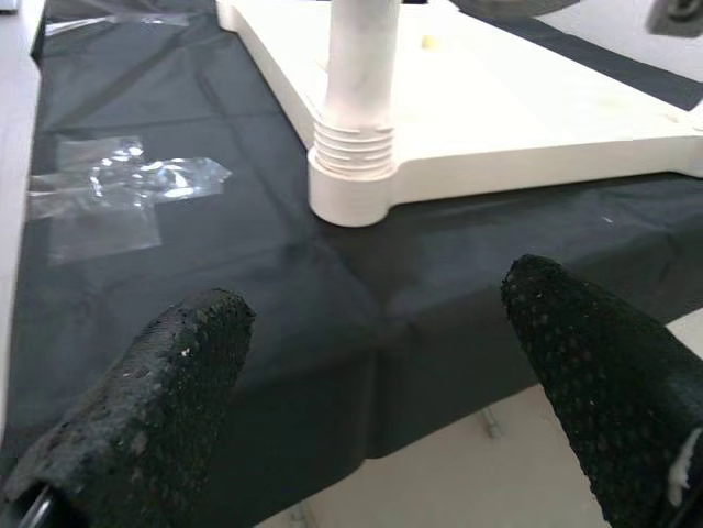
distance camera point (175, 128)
The camera is 39.4 centimetres from point (175, 128).
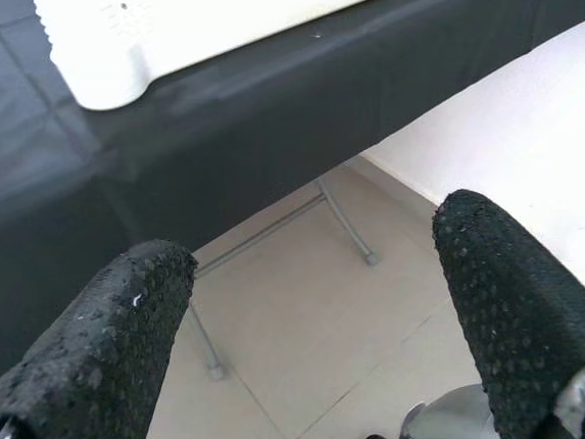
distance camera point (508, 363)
The camera is 7.1 centimetres from point (508, 363).
